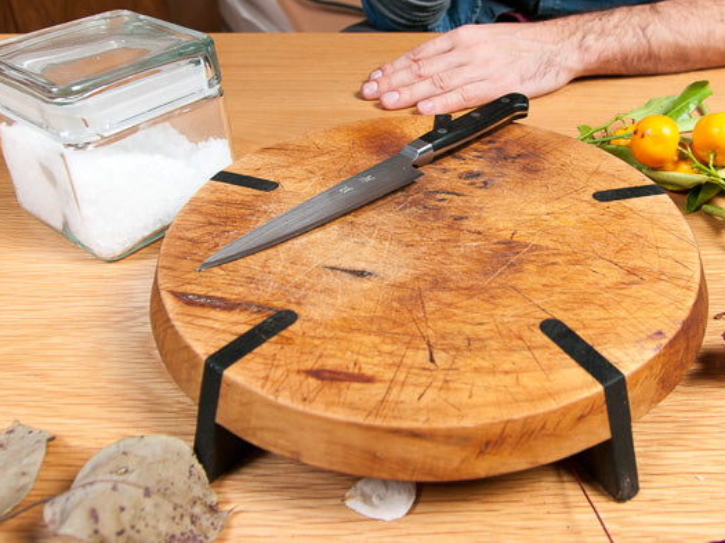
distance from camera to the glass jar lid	59.2 cm
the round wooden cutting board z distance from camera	52.1 cm
